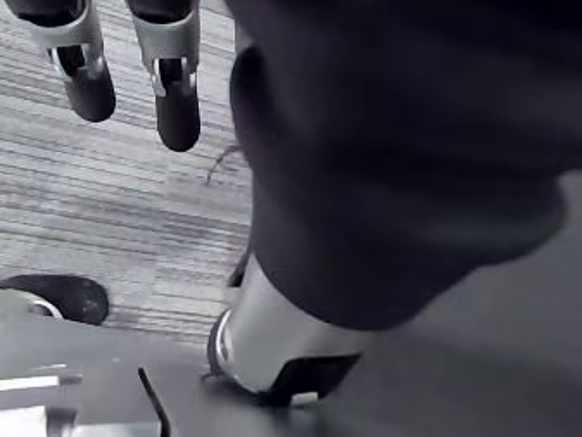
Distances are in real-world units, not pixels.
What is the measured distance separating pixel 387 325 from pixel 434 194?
3.0cm

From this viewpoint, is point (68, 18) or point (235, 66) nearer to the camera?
point (235, 66)

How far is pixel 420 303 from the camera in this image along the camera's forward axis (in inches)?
3.35

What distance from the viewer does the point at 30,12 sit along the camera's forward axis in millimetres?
112

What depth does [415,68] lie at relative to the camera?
2.24 inches

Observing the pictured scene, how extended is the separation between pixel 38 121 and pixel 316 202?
1.776 feet

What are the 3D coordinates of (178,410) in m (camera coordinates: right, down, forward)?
(-0.024, 0.040, 0.108)

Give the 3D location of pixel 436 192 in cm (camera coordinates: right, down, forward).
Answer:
(1.8, -0.3, 6.8)

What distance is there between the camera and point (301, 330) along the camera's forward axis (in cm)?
9.3

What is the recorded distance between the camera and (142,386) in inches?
4.62

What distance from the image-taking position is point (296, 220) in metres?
0.075

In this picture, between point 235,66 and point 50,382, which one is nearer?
point 235,66

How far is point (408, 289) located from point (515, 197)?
2.0 centimetres

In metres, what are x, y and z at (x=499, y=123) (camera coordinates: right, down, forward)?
(0.023, -0.010, 0.061)

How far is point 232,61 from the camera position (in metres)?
0.638

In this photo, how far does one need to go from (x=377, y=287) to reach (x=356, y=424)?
2.07 inches

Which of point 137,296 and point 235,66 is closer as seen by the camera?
point 235,66

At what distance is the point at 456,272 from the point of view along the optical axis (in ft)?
0.252

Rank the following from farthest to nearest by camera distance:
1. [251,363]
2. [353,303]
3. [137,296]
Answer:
1. [137,296]
2. [251,363]
3. [353,303]

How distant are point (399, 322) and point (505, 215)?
0.028 m

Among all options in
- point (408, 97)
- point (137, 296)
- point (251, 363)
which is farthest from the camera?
point (137, 296)

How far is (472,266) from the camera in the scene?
76 millimetres
